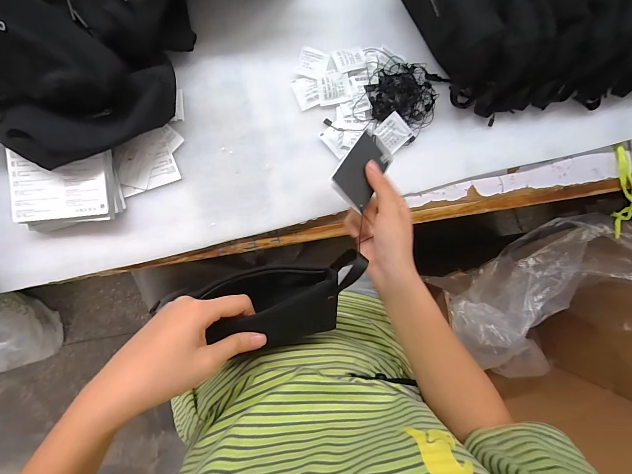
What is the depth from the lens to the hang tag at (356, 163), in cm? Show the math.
Edges: (382, 142), (343, 199)
Real span across the line of sight ≈ 7.4 cm
Span in the image = √((382 - 343)² + (199 - 142)²) = 69 px
Focal length ≈ 300 px
Depth = focal length · real span / span in the image = 300 · 7.4 / 69 = 32.2 cm
